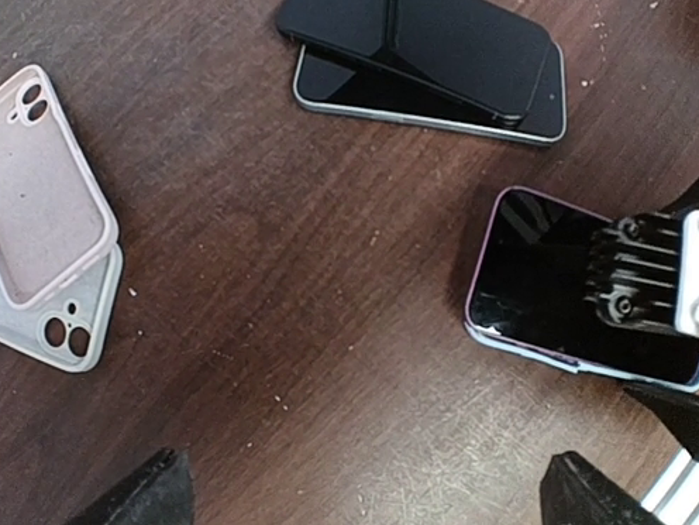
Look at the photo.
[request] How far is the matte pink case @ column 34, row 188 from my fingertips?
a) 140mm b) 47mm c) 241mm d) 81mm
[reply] c)
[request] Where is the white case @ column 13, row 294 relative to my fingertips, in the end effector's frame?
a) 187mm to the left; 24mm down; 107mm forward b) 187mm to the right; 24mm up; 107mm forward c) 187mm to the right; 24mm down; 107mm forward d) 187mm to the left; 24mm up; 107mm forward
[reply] a)
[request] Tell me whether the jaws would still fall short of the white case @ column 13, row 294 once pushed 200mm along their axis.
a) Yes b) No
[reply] b)
